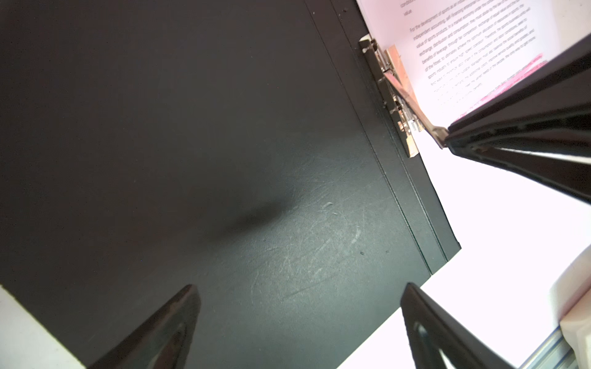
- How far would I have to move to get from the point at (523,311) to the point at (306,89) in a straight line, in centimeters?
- around 34.3 centimeters
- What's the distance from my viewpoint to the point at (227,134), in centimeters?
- around 13.9 centimeters
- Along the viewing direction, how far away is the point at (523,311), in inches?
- around 9.5 inches
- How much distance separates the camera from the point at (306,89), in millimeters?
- around 151 millimeters
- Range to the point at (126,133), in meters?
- around 0.123 meters
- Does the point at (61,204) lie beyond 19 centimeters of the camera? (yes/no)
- no
